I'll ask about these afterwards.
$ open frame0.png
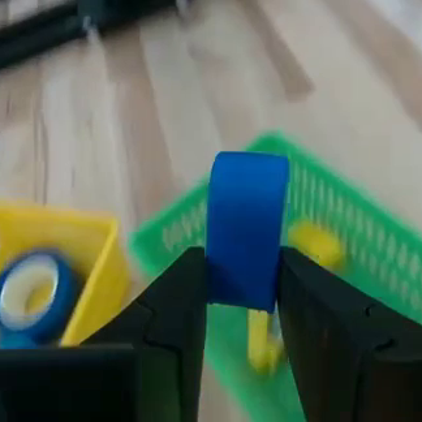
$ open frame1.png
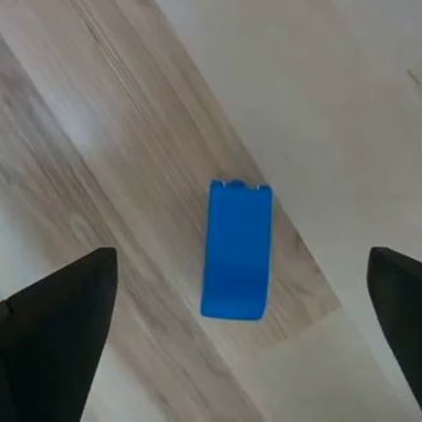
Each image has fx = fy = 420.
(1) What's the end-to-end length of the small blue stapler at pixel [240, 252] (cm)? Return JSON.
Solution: {"value_cm": 3.8}
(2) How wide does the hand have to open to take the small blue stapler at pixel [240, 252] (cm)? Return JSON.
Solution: {"value_cm": 1.8}
